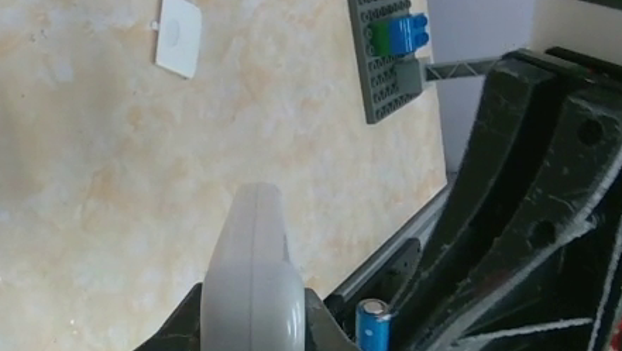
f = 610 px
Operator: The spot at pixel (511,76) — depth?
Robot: Approximately 20.6 cm
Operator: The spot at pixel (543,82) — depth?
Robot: Approximately 20.0 cm
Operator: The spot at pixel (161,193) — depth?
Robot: Approximately 38.4 cm
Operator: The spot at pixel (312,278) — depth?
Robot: Approximately 54.2 cm
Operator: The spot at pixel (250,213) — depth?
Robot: Approximately 12.5 cm
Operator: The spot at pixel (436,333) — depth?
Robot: Approximately 20.0 cm
